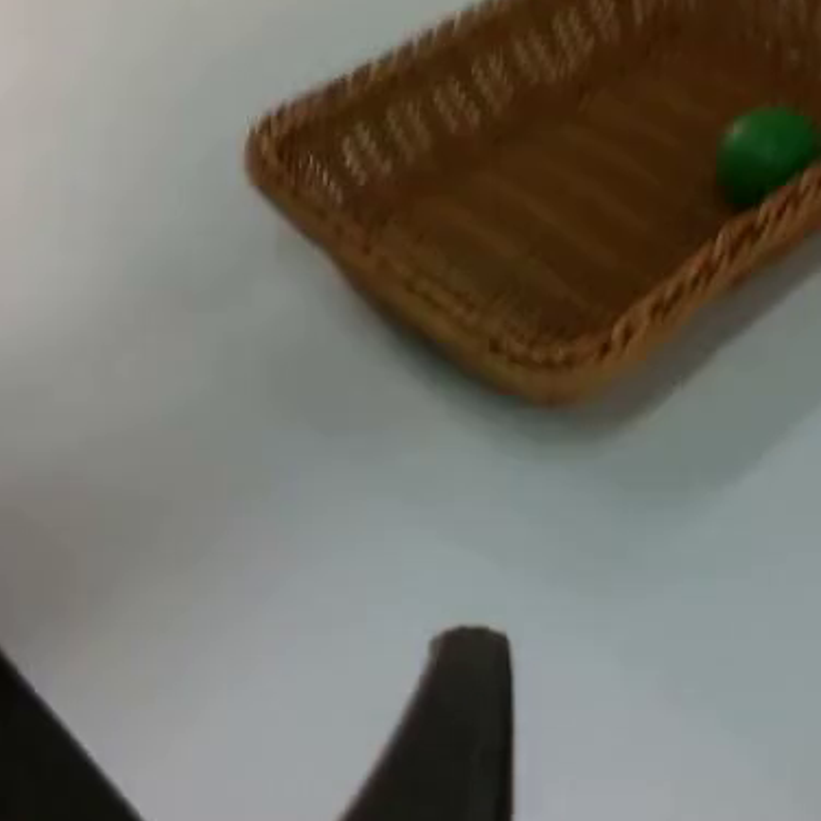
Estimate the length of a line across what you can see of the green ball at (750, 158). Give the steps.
Real size ≈ 4.3 cm
Opposite edges: (718, 183), (805, 118)
Apparent size = sqrt((805 - 718)^2 + (183 - 118)^2) = 109 px
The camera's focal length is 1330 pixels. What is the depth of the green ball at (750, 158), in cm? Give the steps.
Depth = focal length * real size / apparent size = 1330 * 4.3 / 109 = 52.5 cm
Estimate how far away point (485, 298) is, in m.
0.543
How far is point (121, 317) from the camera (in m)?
0.560
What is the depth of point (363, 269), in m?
0.481
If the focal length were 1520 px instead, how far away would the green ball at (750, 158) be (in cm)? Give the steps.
Depth = focal length * real size / apparent size = 1520 * 4.3 / 109 = 60.0 cm
